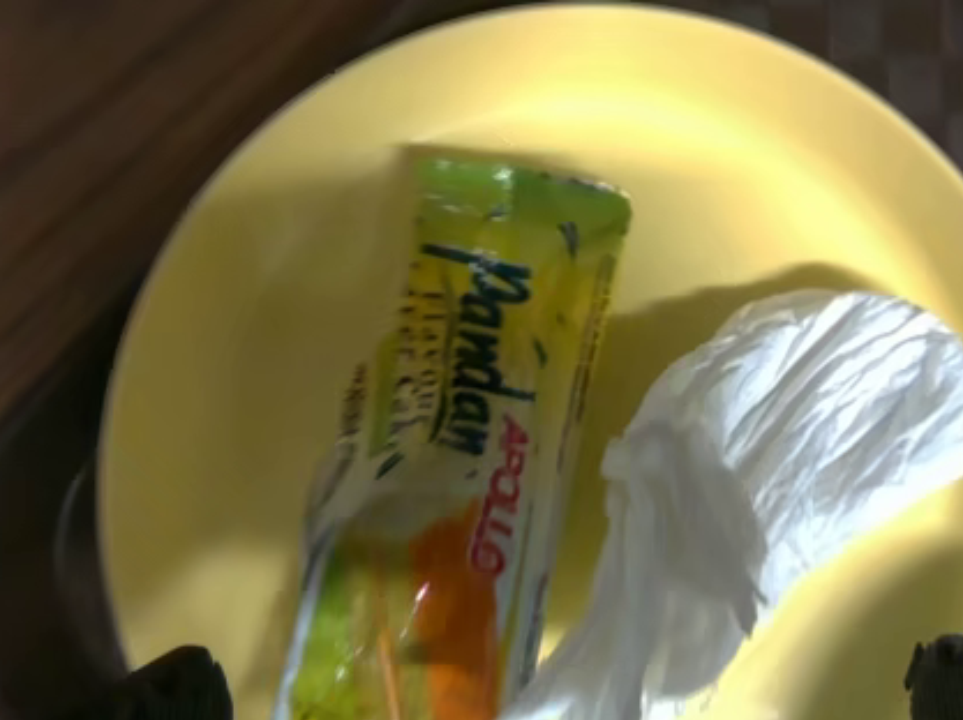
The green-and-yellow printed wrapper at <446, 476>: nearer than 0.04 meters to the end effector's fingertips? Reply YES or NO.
NO
